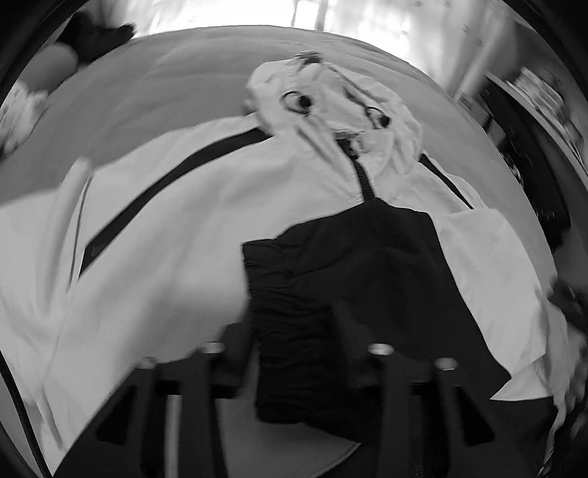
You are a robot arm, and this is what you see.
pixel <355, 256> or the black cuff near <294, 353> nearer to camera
the black cuff near <294, 353>

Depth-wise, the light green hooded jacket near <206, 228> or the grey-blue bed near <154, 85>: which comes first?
the light green hooded jacket

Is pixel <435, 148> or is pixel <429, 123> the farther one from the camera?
pixel <429, 123>

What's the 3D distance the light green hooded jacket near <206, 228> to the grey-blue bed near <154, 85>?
0.327 metres

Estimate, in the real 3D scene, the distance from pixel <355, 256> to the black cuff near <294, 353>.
0.074 metres

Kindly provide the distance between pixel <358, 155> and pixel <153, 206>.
0.204 metres

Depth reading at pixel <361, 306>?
0.134 metres

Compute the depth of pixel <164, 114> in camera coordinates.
0.213 metres

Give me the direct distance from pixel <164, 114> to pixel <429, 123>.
0.455 metres

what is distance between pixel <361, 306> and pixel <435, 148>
0.316 metres

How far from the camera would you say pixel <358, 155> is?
0.223 metres

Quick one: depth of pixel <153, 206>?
0.136 metres

